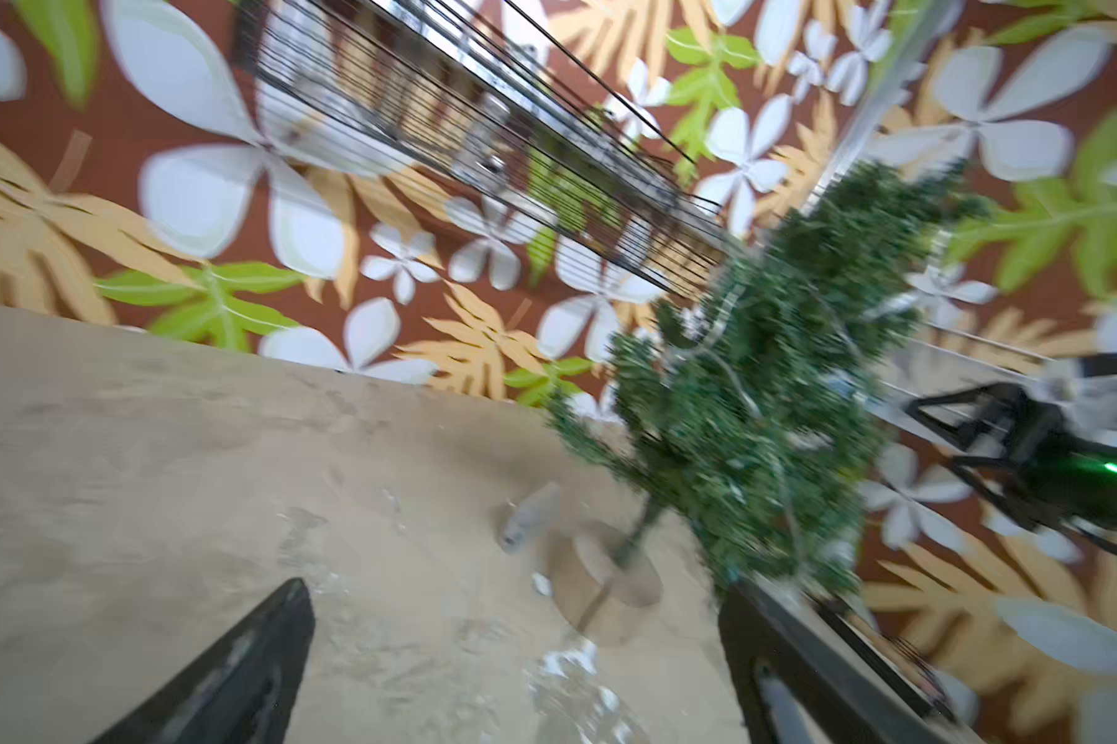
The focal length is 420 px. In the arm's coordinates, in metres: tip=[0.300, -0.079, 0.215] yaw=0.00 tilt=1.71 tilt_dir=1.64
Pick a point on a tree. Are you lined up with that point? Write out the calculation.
Tree: pixel (754, 433)
Going straight down, the gripper lands: below the image
Gap right in the image: about 0.165 m
Gap up in the image: about 0.182 m
Image right, in the arm's axes = (cos(yaw), sin(yaw)) = (cos(0.00), sin(0.00)) = (1.000, 0.000)
Image up, in the arm's axes = (-sin(yaw), cos(yaw)) = (0.000, 1.000)
Move = gap right * image right + gap up * image up = 0.165 * (1.000, 0.000) + 0.182 * (0.000, 1.000) = (0.165, 0.182) m
Target = tip + move = (0.300, -0.079) + (0.165, 0.182) = (0.465, 0.103) m
Length of the move = sqrt(0.165^2 + 0.182^2) = 0.246 m
Lined up (within 0.02 m)? 0.246 >= 0.02, so no
